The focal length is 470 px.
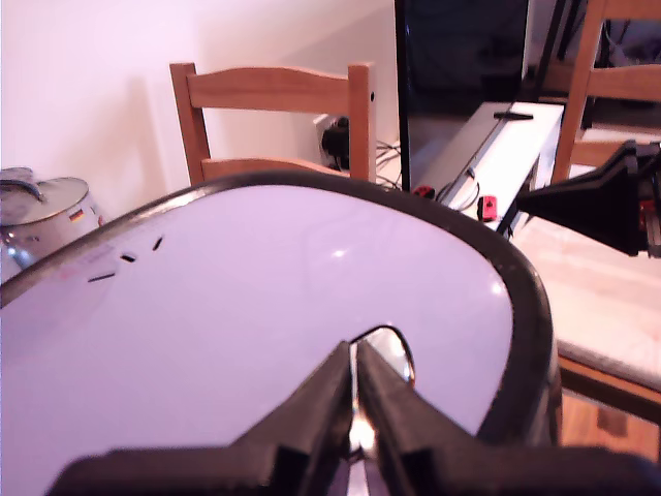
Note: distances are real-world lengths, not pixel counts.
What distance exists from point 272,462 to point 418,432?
0.115ft

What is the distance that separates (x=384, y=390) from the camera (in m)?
0.10

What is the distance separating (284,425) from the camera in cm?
8.7

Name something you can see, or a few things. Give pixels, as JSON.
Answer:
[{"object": "silver pot", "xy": [41, 207]}, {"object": "rounded metal button", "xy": [398, 352]}]

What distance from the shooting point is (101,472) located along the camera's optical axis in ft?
0.18

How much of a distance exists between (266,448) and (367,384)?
2.00 inches

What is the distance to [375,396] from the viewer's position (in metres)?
0.10

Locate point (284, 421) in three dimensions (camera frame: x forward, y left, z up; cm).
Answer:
(8.8, 0.9, -3.3)

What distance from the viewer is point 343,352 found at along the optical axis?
121 mm

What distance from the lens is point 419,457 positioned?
63 millimetres

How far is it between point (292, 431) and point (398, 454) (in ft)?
0.06

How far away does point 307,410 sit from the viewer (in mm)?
92

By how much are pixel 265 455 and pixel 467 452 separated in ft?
0.08

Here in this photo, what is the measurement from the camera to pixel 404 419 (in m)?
0.09

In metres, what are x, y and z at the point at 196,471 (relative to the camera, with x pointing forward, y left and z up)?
(0.055, 0.016, -0.027)
